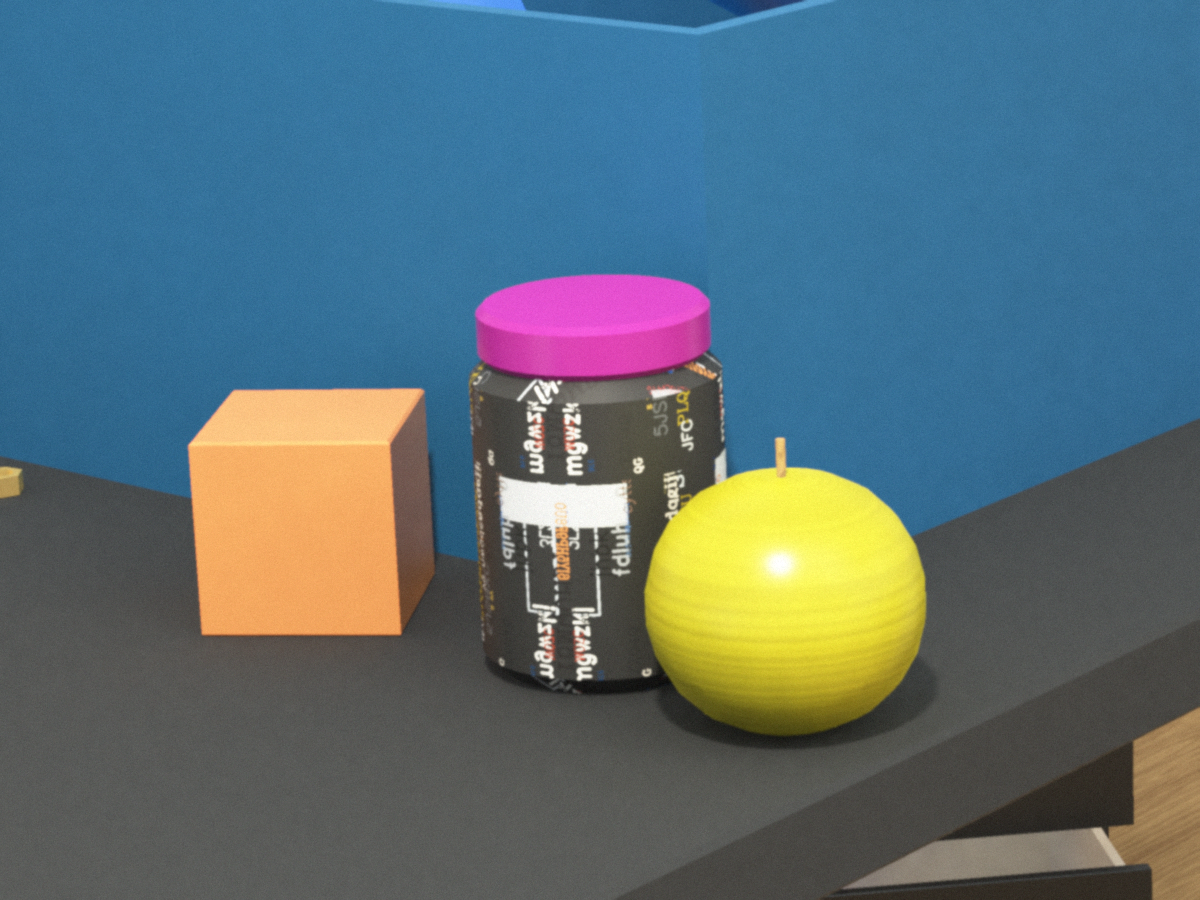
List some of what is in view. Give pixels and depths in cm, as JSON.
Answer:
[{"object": "cube", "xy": [312, 512], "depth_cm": 119.1}]

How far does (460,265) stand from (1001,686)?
22.1 centimetres

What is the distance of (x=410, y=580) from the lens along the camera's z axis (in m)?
1.214

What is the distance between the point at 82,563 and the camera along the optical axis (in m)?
1.282

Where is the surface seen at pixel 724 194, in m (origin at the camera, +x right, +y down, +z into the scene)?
(0.035, -0.072, 1.179)

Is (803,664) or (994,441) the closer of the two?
(803,664)

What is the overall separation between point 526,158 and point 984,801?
0.239m

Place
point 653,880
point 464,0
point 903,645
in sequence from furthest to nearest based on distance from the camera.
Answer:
1. point 464,0
2. point 903,645
3. point 653,880

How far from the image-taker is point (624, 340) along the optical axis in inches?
43.83

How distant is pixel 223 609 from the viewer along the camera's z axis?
1.203 m

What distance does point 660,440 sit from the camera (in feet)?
3.679

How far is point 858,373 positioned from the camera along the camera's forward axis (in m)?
1.239

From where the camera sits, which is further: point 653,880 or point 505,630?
point 505,630

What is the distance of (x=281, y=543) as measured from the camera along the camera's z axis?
119.5 centimetres

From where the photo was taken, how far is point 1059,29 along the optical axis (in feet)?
4.240

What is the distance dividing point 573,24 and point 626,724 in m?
0.209

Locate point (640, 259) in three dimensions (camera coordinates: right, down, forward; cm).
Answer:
(1.2, -5.5, 119.4)

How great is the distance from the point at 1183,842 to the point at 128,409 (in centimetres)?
230.6
